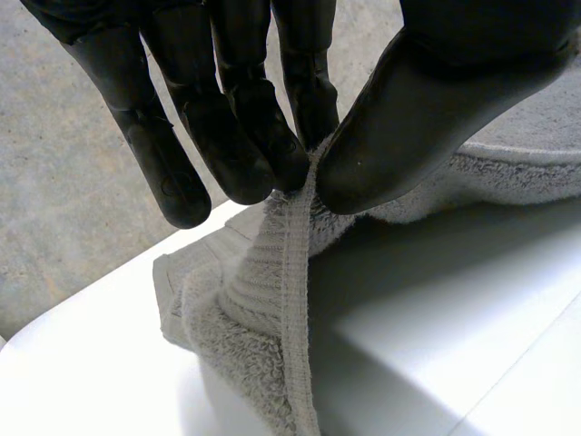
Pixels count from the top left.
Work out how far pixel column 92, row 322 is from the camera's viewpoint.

It's 39.2 centimetres away.

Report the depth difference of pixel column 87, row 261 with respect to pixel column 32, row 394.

24.9 centimetres farther.

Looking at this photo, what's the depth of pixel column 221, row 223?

About 52.9 centimetres.

